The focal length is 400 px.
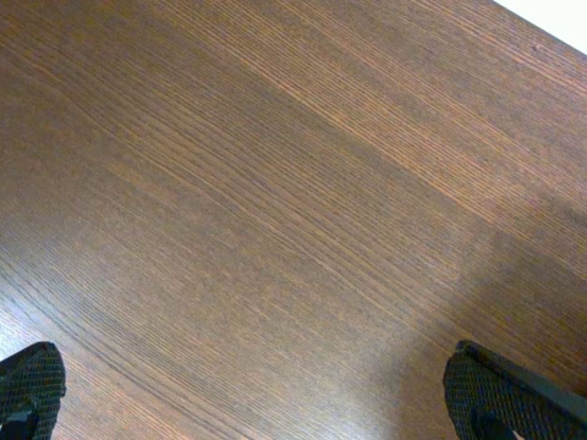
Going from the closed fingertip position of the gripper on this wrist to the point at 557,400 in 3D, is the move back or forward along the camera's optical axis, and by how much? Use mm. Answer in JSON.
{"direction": "back", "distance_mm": 27}

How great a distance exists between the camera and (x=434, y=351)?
0.326 metres

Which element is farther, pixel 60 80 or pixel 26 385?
pixel 60 80

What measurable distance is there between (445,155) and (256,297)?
0.192 meters

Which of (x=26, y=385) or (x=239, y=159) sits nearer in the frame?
(x=26, y=385)

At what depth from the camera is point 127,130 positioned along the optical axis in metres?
0.324

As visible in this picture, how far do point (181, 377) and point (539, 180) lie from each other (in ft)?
1.086

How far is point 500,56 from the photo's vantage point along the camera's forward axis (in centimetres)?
33.5

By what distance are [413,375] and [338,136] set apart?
0.202 meters

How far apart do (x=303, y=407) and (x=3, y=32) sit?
0.409 meters

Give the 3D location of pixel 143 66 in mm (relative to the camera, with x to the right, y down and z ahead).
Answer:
(-127, -130, 326)

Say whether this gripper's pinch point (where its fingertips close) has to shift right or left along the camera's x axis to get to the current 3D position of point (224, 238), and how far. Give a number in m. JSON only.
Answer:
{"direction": "left", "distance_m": 0.049}

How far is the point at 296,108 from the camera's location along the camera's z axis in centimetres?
32.8

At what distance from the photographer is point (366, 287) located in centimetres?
32.5

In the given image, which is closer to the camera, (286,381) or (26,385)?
(26,385)

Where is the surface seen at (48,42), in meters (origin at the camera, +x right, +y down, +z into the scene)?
(-0.211, -0.154, 0.324)

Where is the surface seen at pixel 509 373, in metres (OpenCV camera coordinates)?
(0.040, 0.029, 0.077)

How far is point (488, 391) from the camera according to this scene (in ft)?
0.269

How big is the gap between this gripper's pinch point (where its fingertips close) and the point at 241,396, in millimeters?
253

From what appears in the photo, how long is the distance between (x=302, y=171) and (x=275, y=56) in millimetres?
99

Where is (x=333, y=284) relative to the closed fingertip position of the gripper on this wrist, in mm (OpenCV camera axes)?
(40, 18, 230)

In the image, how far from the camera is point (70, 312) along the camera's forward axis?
31.8cm

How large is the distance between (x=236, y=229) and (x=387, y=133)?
145mm

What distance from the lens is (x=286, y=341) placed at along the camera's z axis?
0.322 meters

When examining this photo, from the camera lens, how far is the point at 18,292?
0.317 metres
